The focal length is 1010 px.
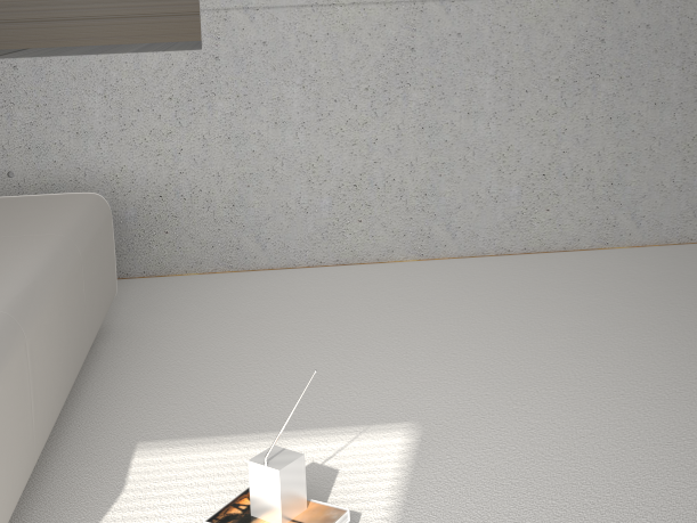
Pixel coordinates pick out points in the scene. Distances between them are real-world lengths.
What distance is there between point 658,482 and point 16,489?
1.55 metres

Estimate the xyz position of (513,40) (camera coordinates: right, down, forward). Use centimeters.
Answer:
(75, -100, 447)

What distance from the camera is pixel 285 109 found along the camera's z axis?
4.46 m

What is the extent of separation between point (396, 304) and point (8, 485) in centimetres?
202

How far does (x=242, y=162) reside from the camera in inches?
177

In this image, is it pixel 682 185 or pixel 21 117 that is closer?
pixel 21 117

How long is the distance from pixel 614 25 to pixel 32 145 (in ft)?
8.74

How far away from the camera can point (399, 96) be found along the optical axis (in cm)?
449

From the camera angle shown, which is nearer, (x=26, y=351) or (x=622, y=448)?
(x=26, y=351)

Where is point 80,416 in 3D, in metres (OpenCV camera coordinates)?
(-0.81, 0.46, 3.15)

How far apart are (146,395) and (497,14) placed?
232 cm

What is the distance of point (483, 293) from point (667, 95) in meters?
1.36

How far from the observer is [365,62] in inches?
175

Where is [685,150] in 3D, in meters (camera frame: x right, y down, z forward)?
(1.57, -0.51, 4.68)

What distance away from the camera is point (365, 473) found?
8.97 feet

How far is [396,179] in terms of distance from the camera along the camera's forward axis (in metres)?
4.59

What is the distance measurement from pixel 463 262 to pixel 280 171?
0.93m

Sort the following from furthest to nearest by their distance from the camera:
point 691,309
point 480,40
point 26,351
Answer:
point 480,40, point 691,309, point 26,351

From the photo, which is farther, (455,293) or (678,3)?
(678,3)

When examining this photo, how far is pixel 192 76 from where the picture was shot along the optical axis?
439cm

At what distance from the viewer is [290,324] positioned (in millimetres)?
3899

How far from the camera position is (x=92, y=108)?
173 inches

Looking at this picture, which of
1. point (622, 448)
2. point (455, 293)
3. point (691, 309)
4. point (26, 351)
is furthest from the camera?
point (455, 293)
